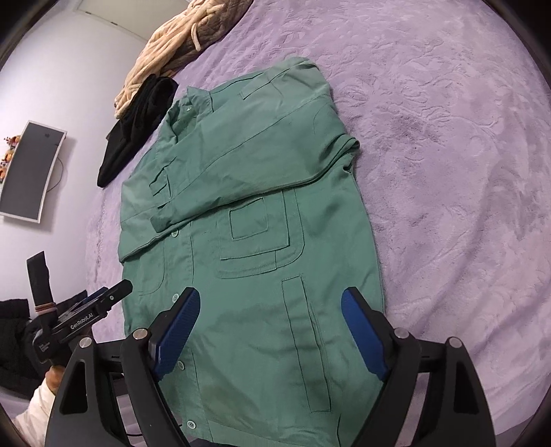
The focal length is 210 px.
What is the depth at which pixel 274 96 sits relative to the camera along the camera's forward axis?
10.00 inches

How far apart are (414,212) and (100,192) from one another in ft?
3.186

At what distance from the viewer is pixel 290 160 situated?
226 mm

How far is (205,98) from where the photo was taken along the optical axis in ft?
1.071

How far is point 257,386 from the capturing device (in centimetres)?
18.0

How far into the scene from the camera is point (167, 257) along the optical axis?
322 millimetres

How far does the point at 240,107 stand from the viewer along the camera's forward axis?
0.279 meters

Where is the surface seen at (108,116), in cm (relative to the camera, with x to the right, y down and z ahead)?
(-133.8, -96.6, 116.0)

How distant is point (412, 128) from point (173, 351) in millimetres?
258

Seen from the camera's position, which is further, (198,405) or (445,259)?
(198,405)

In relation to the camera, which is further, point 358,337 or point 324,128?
point 324,128

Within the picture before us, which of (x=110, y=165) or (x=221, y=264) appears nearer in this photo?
(x=221, y=264)

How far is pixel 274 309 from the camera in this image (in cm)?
20.1

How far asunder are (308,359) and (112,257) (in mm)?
579

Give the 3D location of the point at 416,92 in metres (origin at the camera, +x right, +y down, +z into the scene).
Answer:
(0.167, -0.161, 0.157)

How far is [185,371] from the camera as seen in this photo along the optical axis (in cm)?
23.9

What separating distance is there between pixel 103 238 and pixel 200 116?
524 millimetres
